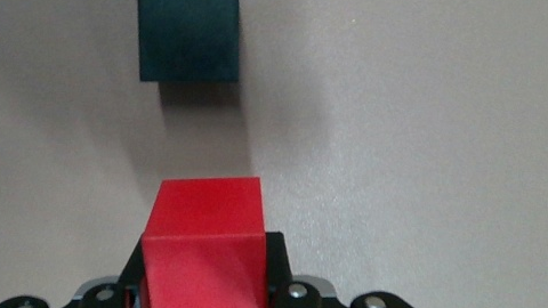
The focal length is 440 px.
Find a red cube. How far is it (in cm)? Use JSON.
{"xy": [206, 258], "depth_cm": 12.3}
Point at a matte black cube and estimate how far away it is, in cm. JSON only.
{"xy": [190, 31], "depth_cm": 15.0}
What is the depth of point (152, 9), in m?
0.148
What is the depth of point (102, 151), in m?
0.191
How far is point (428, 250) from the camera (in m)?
0.201
